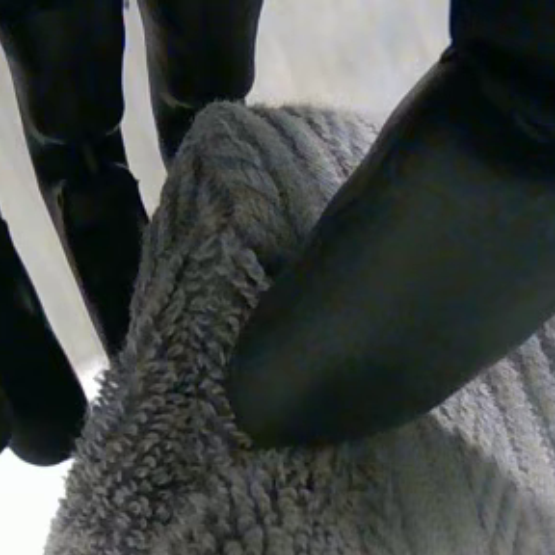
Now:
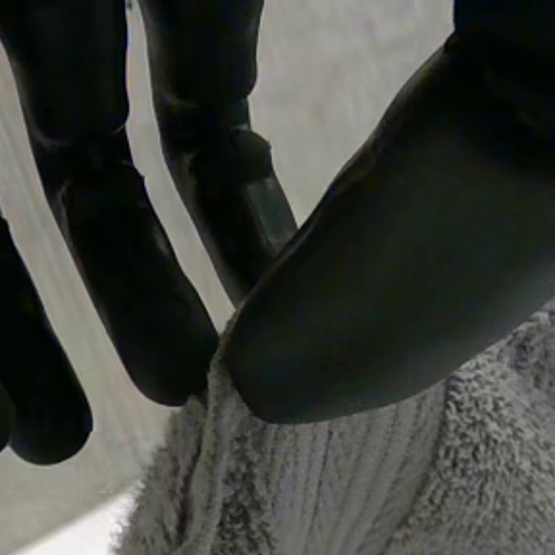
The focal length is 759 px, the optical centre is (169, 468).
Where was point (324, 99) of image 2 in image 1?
out of view
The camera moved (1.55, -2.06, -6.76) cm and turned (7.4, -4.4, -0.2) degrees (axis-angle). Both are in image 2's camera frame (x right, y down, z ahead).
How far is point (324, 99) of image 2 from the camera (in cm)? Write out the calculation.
Same point in image 1: out of view, so can't triangulate
Estimated depth: about 76.6 cm
